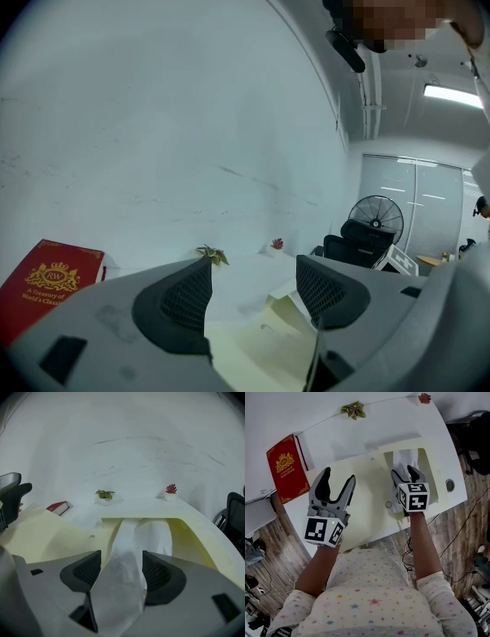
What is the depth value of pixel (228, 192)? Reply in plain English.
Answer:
The depth of pixel (228, 192) is 40.4 centimeters.
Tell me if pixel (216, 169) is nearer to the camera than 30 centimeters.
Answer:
No.
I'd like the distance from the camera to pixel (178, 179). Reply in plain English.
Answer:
The distance from the camera to pixel (178, 179) is 30.1 centimeters.
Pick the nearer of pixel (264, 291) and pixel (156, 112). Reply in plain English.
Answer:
Of the two, pixel (264, 291) and pixel (156, 112), the one nearest the camera is pixel (156, 112).
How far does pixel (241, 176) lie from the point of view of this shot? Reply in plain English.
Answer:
The camera sees pixel (241, 176) at a depth of 42.9 centimeters.
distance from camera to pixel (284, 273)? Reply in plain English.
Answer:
The photo places pixel (284, 273) at a depth of 41.8 centimeters.
